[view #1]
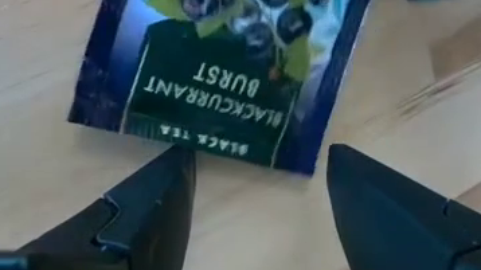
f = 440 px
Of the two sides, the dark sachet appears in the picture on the left.
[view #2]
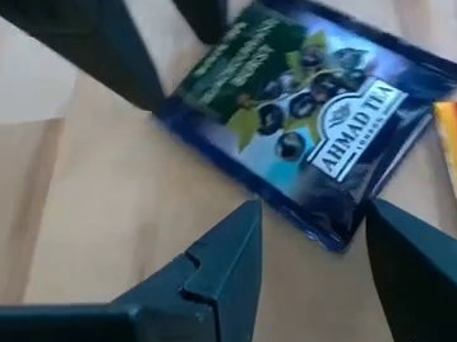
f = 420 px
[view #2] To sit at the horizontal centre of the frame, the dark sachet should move left.
